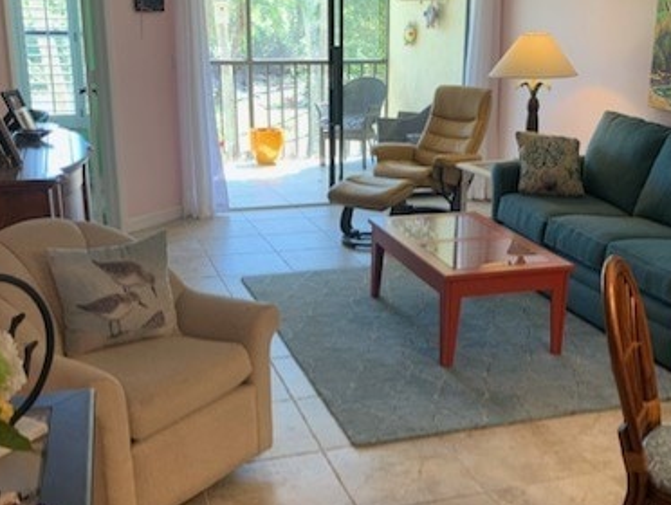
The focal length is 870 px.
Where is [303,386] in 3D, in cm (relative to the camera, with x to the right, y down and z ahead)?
(-13, 58, 372)

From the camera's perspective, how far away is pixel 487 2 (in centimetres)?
710

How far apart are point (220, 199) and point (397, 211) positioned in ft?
4.69

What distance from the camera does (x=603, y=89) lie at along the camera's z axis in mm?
5857

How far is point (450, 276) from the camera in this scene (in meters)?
3.79

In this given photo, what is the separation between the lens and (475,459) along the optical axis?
3110mm

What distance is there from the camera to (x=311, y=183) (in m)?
7.76

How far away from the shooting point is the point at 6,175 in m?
3.81

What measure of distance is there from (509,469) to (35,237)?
1.81 m

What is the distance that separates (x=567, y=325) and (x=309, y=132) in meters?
3.99

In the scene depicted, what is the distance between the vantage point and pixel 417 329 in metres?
4.35

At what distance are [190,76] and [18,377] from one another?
5.21 meters

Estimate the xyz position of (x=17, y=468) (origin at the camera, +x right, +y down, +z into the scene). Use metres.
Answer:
(-0.64, 0.43, 1.77)

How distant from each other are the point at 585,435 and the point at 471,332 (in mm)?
1116

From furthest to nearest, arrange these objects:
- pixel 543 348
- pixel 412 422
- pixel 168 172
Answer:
1. pixel 168 172
2. pixel 543 348
3. pixel 412 422

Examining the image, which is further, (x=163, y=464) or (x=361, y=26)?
(x=361, y=26)

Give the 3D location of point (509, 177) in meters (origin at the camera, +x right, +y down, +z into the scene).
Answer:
(1.08, -0.46, 5.35)

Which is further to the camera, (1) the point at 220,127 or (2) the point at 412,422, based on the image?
(1) the point at 220,127

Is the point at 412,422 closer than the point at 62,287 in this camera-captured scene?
No

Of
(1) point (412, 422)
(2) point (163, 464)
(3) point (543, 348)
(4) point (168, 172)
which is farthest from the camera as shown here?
(4) point (168, 172)

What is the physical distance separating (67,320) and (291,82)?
4.91m

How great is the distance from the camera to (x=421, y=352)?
405cm

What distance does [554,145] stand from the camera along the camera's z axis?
17.1 feet
